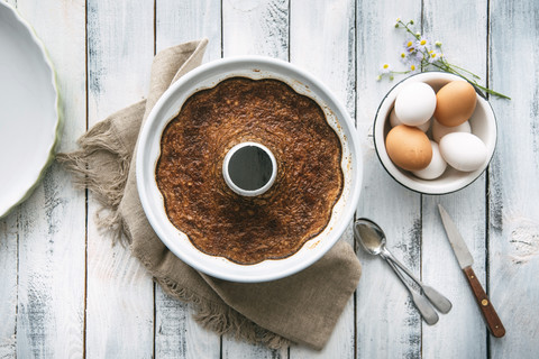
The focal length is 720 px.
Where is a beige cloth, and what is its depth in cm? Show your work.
Position in the image: (209, 295)
Endpoints: (94, 127), (321, 347)
Size in the image = sqrt((321 - 94)^2 + (347 - 127)^2) = 316 px
Actual size ≈ 38.4 cm
Distance from the camera = focal length * actual size / size in the image = 720 * 38.4 / 316 = 87.5 cm
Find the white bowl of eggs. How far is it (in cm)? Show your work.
Position in the image: (435, 132)
Endpoints: (385, 97), (484, 169)
Size in the image = sqrt((484 - 385)^2 + (169 - 97)^2) = 122 px
Actual size ≈ 14.1 cm
Distance from the camera = focal length * actual size / size in the image = 720 * 14.1 / 122 = 83.2 cm
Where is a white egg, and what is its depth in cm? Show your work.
Position in the image: (463, 150)
Endpoints: (440, 141), (485, 159)
Size in the image = sqrt((485 - 440)^2 + (159 - 141)^2) = 48 px
Actual size ≈ 5.5 cm
Distance from the camera = focal length * actual size / size in the image = 720 * 5.5 / 48 = 82.5 cm
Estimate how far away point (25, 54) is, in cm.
88.5
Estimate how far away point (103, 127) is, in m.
0.871
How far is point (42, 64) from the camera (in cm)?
87.7
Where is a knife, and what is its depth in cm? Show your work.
Position in the image: (471, 275)
Endpoints: (439, 204), (500, 337)
Size in the image = sqrt((500 - 439)^2 + (337 - 204)^2) = 146 px
Actual size ≈ 17.9 cm
Distance from the camera = focal length * actual size / size in the image = 720 * 17.9 / 146 = 88.3 cm
